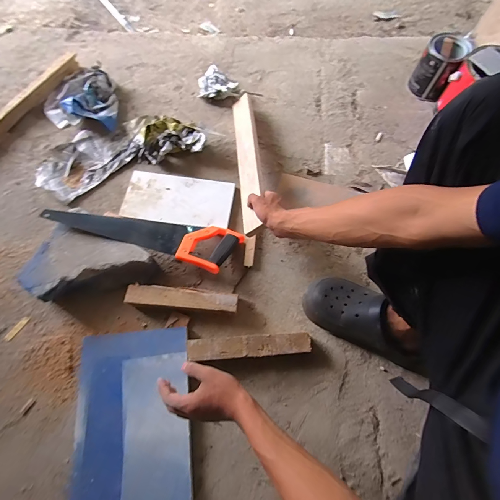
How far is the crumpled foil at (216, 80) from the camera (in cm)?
88.8
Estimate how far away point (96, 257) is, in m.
0.64
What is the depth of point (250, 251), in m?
0.71
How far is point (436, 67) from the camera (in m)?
0.81
